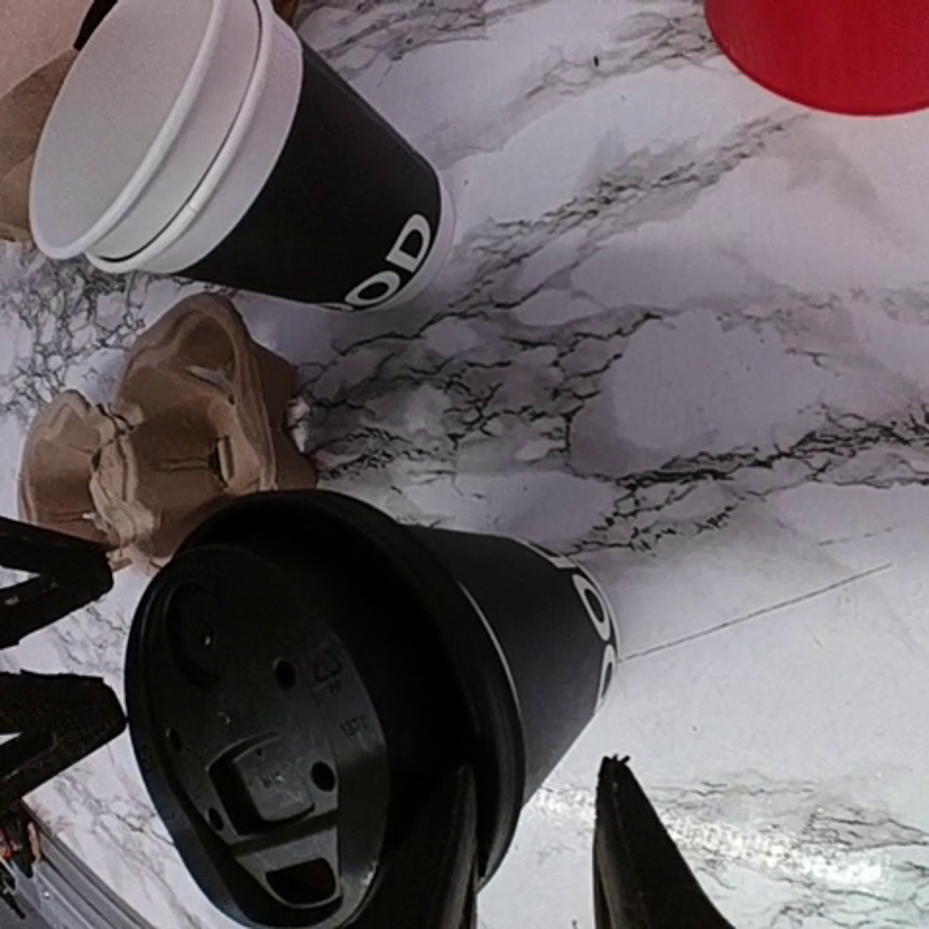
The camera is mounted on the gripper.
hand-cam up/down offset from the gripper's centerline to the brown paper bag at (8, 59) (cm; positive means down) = -17
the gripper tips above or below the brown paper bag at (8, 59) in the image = below
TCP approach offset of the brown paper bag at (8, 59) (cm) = 22
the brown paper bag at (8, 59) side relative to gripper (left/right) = left
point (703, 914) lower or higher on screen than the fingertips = lower
